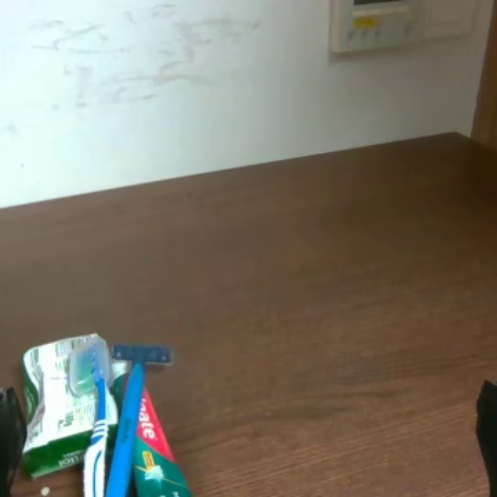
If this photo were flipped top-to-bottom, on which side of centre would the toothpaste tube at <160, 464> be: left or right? Left
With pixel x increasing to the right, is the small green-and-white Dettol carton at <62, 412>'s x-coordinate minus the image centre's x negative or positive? Negative
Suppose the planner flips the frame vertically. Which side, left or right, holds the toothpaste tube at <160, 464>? Left
